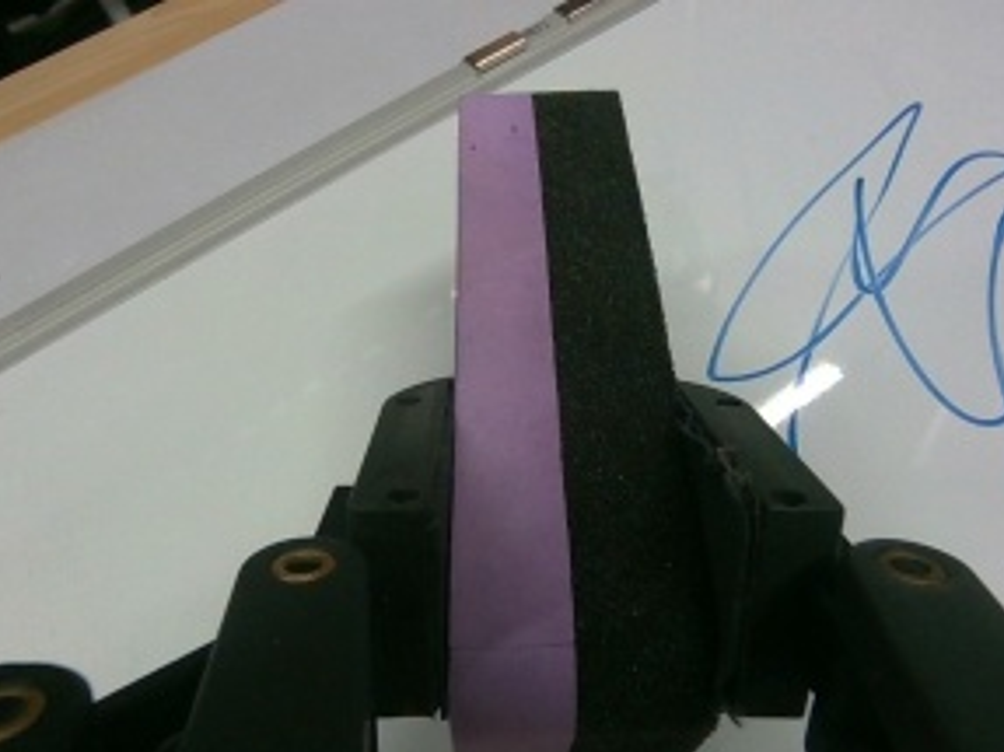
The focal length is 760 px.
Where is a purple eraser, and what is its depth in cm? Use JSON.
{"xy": [512, 641], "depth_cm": 7.7}
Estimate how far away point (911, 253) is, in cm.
16.3
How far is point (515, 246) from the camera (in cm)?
10.3
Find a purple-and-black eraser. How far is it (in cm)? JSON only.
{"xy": [578, 592], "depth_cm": 8.0}
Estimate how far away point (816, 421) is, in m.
0.14
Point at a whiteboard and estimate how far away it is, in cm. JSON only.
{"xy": [935, 176], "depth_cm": 17.4}
